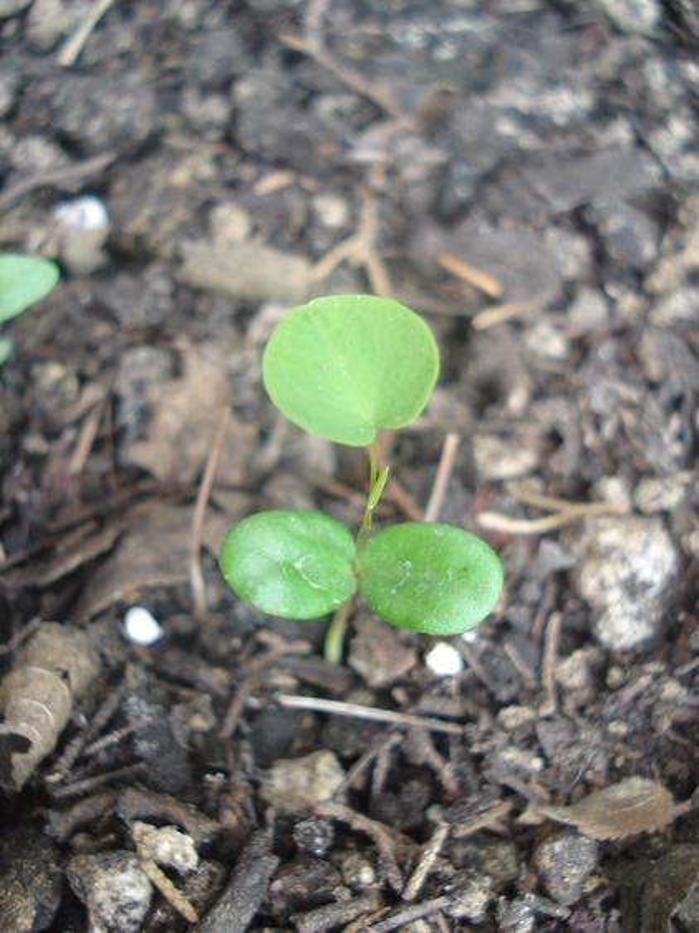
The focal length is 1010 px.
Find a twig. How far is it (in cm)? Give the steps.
Location: (199, 521)
Opposite edges: (199, 623), (226, 406)
Apparent size = √((226 - 199)² + (623 - 406)²) = 219 px
True size ≈ 2.8 cm
Depth = focal length · true size / apparent size = 1010 · 2.8 / 219 = 12.9 cm
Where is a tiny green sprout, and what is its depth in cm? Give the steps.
Location: (350, 405)
Opposite edges: (337, 295), (376, 613)
Apparent size = √((376 - 337)² + (613 - 295)²) = 320 px
True size ≈ 3.5 cm
Depth = focal length · true size / apparent size = 1010 · 3.5 / 320 = 11.0 cm
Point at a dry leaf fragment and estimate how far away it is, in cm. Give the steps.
Location: (618, 809)
Opposite edges: (540, 812), (673, 802)
Apparent size = √((673 - 540)² + (812 - 802)²) = 133 px
True size ≈ 1.4 cm
Depth = focal length · true size / apparent size = 1010 · 1.4 / 133 = 10.6 cm
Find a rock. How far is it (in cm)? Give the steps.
Location: (625, 577)
Opposite edges: (615, 516), (635, 648)
Apparent size = √((635 - 615)² + (648 - 516)²) = 134 px
True size ≈ 1.7 cm
Depth = focal length · true size / apparent size = 1010 · 1.7 / 134 = 12.8 cm
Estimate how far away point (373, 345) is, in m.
0.109
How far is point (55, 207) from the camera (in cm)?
15.0
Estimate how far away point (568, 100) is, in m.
0.155
